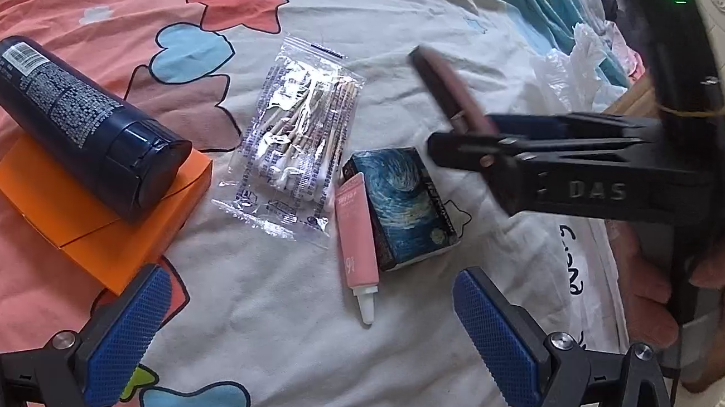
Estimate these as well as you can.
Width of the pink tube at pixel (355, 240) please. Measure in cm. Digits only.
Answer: 1.8
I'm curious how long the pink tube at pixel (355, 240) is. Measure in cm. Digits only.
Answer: 7.6
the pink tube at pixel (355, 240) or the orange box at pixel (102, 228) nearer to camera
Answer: orange box
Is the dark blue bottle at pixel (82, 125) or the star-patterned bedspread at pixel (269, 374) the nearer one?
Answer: dark blue bottle
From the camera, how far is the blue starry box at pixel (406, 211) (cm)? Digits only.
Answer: 16.9
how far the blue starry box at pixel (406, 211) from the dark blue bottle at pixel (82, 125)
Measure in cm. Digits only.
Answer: 15.5
